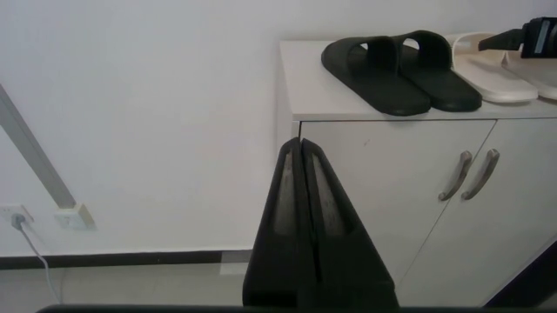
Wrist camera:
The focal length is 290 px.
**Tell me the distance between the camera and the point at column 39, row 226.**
72.2 centimetres.

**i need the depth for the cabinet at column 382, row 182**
35.1 centimetres.

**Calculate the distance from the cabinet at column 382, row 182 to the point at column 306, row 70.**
17.1 centimetres.

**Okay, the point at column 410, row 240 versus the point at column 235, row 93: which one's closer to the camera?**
The point at column 410, row 240.

